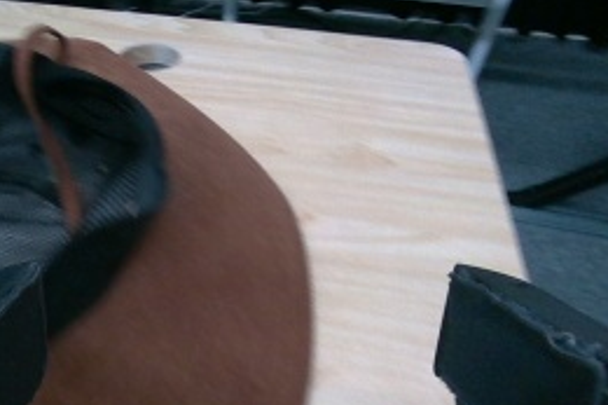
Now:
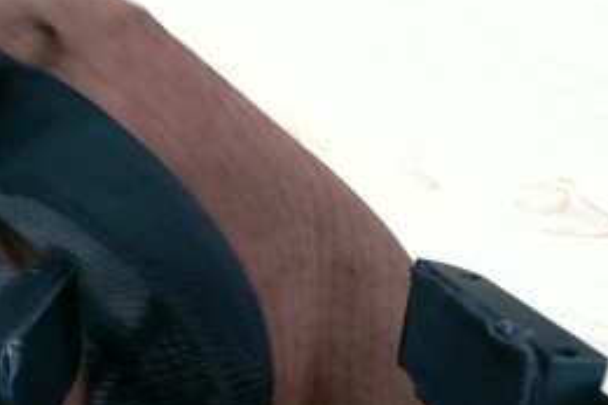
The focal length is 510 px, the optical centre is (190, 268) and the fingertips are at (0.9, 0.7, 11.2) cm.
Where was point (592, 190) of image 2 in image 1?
[374, 147]
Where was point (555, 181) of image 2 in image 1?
[353, 145]
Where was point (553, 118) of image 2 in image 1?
[350, 118]
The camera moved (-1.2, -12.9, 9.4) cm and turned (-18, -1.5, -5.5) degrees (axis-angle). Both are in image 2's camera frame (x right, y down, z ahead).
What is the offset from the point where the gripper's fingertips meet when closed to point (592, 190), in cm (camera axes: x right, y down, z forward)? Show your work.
Same point in image 1: (374, 147)
Lens distortion: small
Without the rotation = (374, 147) rotated by (18, 1.5, 5.5) degrees = (436, -22)
Shift in y = -22 - 190 = -212 px
Pixels from centre = -22 - 268 = -290 px
Depth = (focal length * move down - pixels from centre * move ahead) / shift = (510 * (-12.9) - (-290) * 9.4) / (-212) = (-6579 - (-2726)) / (-212) = -3853 / (-212) = 18.2 cm
Right of the camera ~ 14.5 cm
Down from the camera ~ -2.8 cm
From the fingertips = (right, down, depth) - fingertips = (14.5, -2.8, 18.2) - (0.9, 0.7, 11.2) = (13.6, -3.5, 7.0) cm
Would the fingertips close on that exact spot? no
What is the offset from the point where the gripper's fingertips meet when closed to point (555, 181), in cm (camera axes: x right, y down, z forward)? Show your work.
Same point in image 1: (353, 145)
Lens distortion: small
Without the rotation = (353, 145) rotated by (18, 1.5, 5.5) degrees = (412, -27)
Shift in y = -27 - 181 = -208 px
Pixels from centre = -27 - 268 = -295 px
Depth = (focal length * move down - pixels from centre * move ahead) / shift = (510 * (-12.9) - (-295) * 9.4) / (-208) = (-6579 - (-2773)) / (-208) = -3806 / (-208) = 18.3 cm
Right of the camera = (x - centre x) * depth / focal length = (555 - 190) * 18.3 / 510 = 13.1 cm
Down from the camera = (y - centre y) * depth / focal length = (181 - 268) * 18.3 / 510 = -3.1 cm
From the fingertips = (right, down, depth) - fingertips = (13.1, -3.1, 18.3) - (0.9, 0.7, 11.2) = (12.2, -3.8, 7.1) cm
Would the fingertips close on that exact spot? no
